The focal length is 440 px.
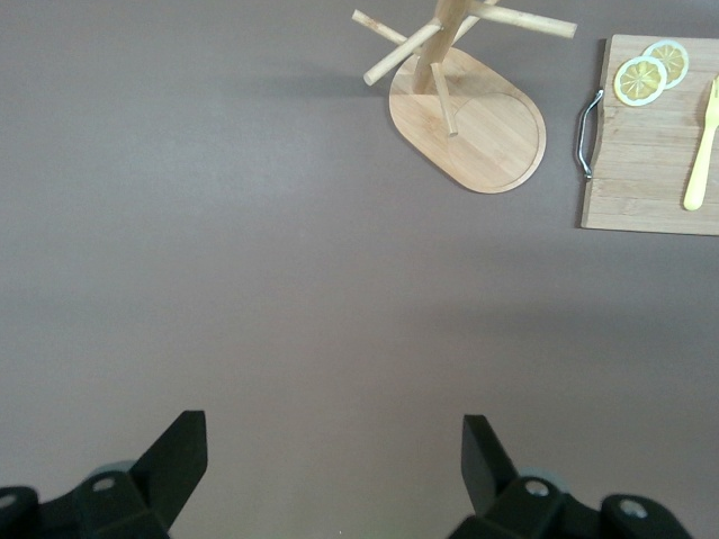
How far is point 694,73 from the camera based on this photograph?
1.759 ft

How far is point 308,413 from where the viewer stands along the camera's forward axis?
642mm

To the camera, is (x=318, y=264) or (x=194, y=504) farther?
(x=194, y=504)

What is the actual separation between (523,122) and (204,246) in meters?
0.460

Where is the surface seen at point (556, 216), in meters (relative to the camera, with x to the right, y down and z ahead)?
(0.266, -0.071, 0.585)

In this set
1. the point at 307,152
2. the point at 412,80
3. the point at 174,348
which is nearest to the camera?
the point at 412,80

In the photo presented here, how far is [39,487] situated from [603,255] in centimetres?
91.2

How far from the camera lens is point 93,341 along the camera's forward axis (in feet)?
2.089

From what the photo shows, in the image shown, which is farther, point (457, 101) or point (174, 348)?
point (174, 348)

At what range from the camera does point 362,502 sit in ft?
2.172

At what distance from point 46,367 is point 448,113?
666mm

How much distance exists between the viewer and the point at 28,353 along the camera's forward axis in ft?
2.110

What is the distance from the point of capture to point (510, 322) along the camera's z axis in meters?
0.610

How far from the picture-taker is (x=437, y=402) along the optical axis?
2.075ft

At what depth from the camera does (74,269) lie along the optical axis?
620 millimetres

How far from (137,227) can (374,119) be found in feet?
1.175

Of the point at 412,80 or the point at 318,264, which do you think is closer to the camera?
the point at 412,80

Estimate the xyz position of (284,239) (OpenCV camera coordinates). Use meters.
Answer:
(-0.104, -0.042, 0.603)

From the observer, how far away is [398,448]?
0.646 m

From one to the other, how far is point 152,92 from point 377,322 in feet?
1.420

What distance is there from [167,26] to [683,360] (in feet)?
2.753

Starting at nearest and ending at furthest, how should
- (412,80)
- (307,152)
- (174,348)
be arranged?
(412,80) → (307,152) → (174,348)

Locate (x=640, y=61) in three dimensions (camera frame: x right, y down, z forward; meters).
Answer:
(0.347, -0.257, 0.533)
